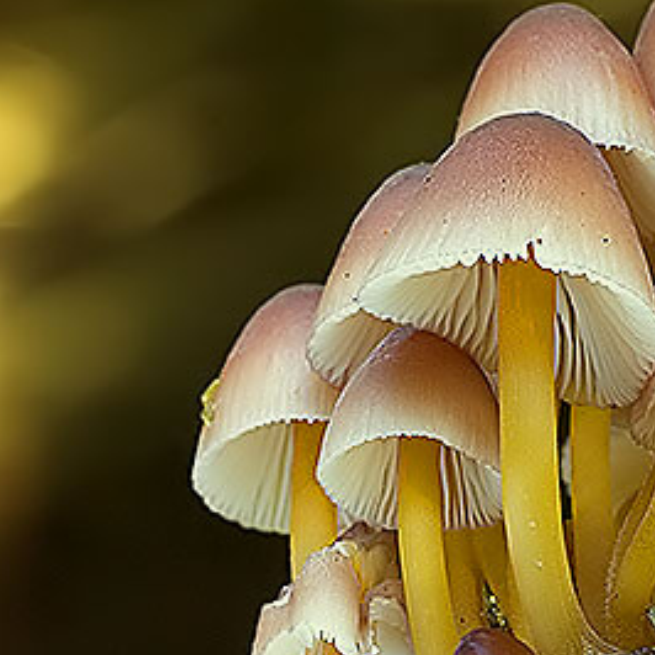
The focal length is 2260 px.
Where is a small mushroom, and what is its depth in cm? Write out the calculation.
Pixel: (269, 429)
Endpoints: (277, 294), (291, 572)
Size in the image = sqrt((291 - 277)**2 + (572 - 294)**2) = 278 px
Actual size ~ 1.7 cm
Depth = focal length * actual size / size in the image = 2260 * 1.7 / 278 = 13.8 cm
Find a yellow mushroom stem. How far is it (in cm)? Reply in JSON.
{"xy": [538, 481], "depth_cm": 12.8}
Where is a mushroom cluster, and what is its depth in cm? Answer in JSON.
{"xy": [518, 456], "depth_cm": 12.8}
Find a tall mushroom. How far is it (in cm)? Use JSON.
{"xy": [535, 326], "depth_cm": 12.8}
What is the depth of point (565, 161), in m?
0.12
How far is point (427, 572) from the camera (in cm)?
13.2
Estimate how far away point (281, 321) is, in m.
0.14
